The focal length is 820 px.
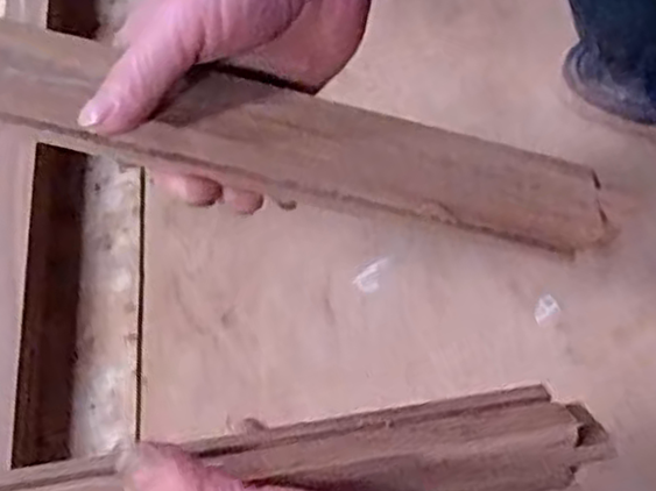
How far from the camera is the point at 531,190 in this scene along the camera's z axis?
0.350 metres

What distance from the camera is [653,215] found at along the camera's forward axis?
67.7 cm

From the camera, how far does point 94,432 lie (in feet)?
2.038

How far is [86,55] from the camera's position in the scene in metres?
0.315

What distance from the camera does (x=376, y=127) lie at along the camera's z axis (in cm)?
33.8

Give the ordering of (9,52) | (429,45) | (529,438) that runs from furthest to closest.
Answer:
(429,45)
(529,438)
(9,52)

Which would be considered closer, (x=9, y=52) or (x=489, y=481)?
(x=9, y=52)

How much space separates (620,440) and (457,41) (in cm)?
35.6

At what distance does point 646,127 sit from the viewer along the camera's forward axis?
684 millimetres

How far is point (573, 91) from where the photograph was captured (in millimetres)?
696

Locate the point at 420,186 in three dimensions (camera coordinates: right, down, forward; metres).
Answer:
(0.036, -0.024, 0.337)

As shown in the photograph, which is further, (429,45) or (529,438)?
(429,45)

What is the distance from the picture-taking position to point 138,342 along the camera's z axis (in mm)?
647

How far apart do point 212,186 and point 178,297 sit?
341 millimetres

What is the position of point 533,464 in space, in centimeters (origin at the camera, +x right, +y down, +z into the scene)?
(8.3, 9.0, 35.1)

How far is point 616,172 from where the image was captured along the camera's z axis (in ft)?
2.241

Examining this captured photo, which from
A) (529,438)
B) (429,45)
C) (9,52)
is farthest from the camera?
(429,45)

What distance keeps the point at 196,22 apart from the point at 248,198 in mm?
79

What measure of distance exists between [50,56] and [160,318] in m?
0.368

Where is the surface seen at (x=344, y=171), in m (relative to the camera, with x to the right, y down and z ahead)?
(0.006, -0.030, 0.331)

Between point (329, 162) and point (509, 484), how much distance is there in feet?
0.504

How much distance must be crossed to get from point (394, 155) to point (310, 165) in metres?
0.035
